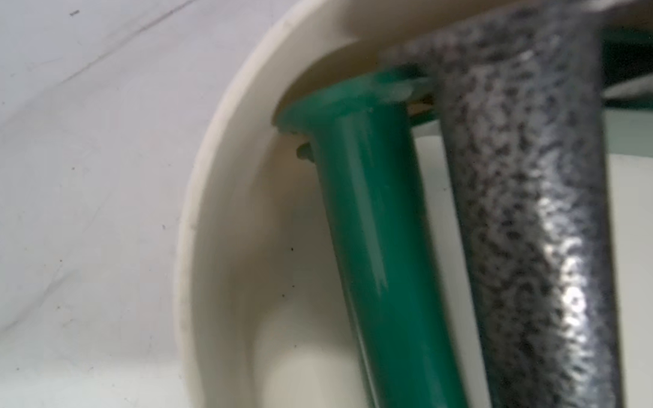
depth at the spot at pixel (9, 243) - 0.118 metres
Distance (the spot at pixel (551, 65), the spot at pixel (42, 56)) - 0.136 metres
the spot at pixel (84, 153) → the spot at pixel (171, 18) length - 0.049 metres
